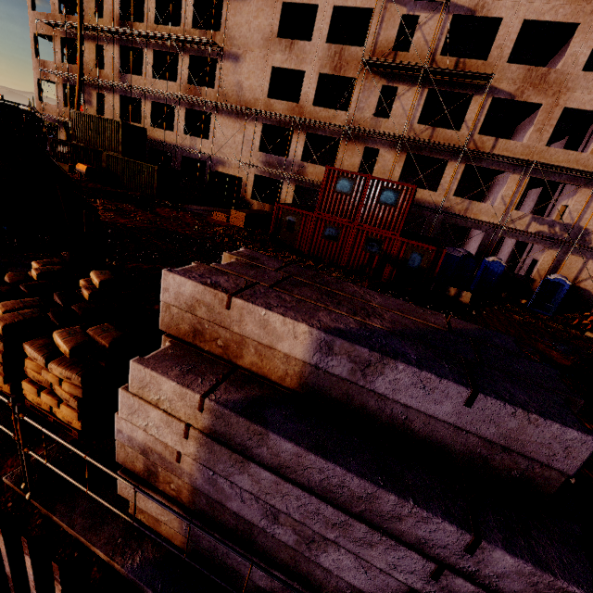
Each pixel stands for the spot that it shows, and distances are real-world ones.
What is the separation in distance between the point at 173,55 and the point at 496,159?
2997 centimetres

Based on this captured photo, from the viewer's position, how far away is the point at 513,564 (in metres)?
2.01

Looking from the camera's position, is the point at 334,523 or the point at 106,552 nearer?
the point at 334,523

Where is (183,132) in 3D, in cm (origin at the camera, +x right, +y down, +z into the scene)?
(-1051, -1526, 2767)

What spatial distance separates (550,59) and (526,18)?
22.0ft

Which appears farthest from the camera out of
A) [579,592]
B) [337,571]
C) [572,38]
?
[572,38]

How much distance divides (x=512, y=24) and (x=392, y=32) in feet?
23.1

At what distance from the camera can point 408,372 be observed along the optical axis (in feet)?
8.32

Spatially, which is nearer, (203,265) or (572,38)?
(203,265)

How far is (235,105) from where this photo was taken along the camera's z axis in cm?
2514

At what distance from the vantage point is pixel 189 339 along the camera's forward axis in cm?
339

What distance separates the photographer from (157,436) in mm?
3029

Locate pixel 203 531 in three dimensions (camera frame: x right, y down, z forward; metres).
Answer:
(-0.79, 2.00, 2.53)

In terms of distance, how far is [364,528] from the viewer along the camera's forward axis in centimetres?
236

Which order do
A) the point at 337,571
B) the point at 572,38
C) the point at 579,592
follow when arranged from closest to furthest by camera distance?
the point at 579,592 → the point at 337,571 → the point at 572,38

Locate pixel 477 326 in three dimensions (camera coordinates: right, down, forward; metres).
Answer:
(2.36, 0.39, 3.87)

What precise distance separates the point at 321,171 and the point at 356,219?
9804mm

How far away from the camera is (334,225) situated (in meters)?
16.9

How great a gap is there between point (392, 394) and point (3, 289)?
6524 millimetres

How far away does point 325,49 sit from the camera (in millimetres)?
21656

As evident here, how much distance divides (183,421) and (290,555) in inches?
64.0

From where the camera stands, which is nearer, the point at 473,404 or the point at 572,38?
the point at 473,404

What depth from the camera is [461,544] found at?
6.94 ft
